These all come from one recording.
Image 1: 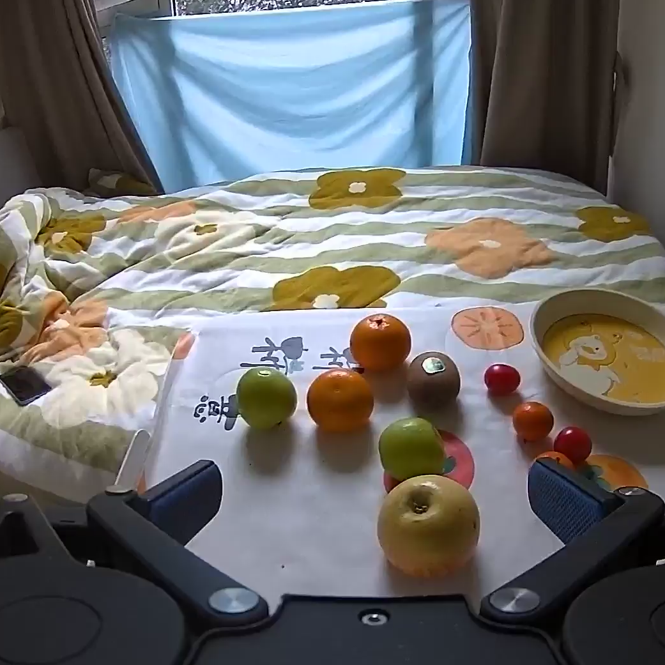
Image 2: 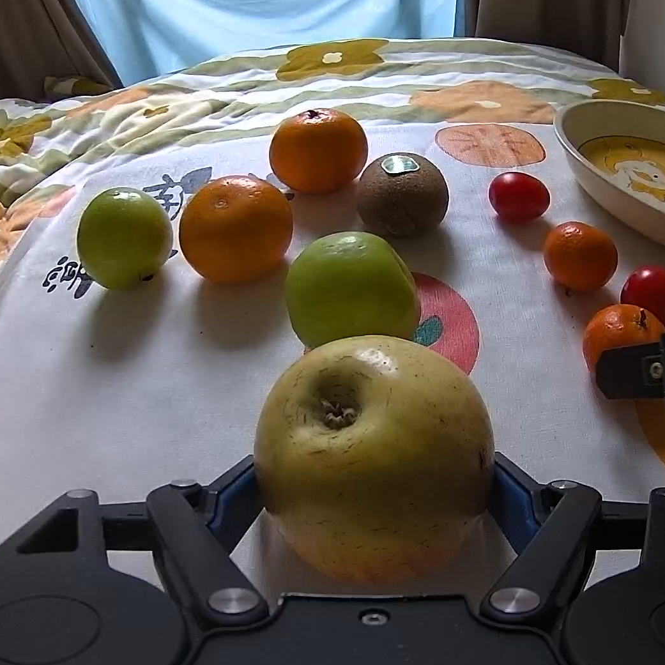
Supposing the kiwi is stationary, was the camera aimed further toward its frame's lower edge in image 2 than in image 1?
yes
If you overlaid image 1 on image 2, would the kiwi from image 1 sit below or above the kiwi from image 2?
below
